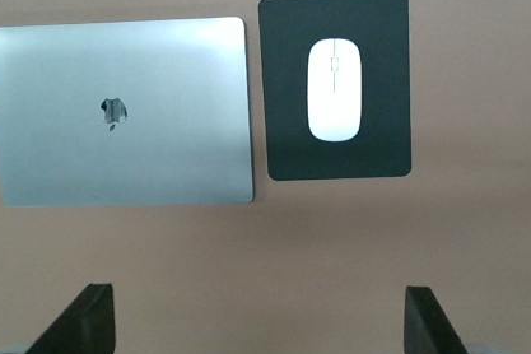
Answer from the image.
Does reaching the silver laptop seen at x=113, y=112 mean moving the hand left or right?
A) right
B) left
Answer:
B
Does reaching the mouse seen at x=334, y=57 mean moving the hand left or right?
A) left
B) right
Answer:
B
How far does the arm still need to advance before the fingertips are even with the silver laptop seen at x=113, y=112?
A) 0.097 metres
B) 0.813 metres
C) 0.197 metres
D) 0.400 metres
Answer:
D
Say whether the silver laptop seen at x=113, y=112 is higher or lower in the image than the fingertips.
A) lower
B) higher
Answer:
B
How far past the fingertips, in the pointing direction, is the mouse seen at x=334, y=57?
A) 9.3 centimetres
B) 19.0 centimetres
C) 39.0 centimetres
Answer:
C
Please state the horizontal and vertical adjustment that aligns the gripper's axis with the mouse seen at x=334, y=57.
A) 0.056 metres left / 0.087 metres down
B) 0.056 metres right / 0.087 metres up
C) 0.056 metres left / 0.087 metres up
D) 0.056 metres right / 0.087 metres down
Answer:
B
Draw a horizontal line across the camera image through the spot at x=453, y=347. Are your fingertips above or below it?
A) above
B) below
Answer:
A
